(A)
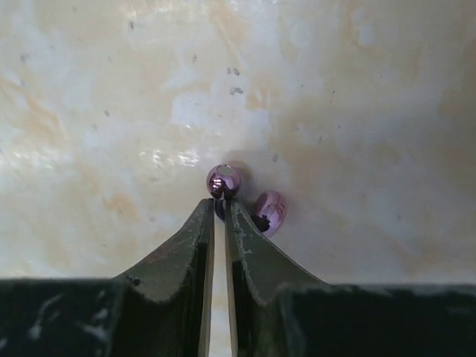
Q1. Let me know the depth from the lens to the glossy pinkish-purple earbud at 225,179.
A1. 145 mm

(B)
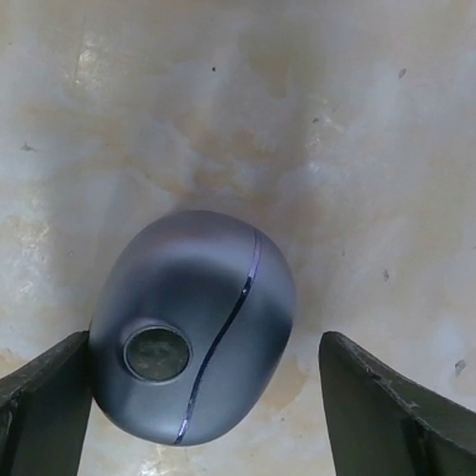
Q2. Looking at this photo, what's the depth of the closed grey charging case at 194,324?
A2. 118 mm

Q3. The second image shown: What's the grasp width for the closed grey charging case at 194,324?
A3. 46 mm

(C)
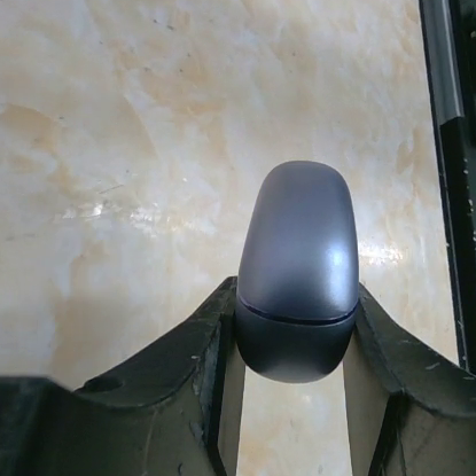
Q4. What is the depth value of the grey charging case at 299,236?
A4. 114 mm

